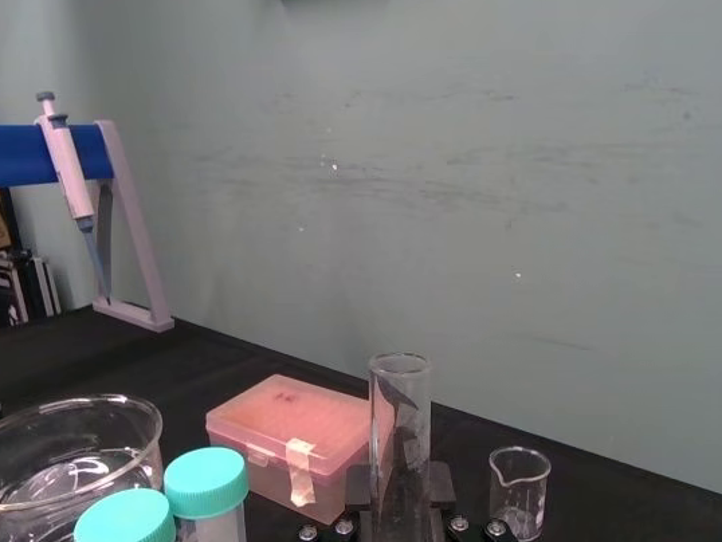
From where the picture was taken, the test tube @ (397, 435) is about 15 centimeters away.
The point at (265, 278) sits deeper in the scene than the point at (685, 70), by 49 centimeters.
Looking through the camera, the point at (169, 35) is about 105 centimeters away.
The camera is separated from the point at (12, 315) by 156 centimeters.
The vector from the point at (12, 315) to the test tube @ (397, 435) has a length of 176 centimeters.
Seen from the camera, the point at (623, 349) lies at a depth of 67 centimeters.
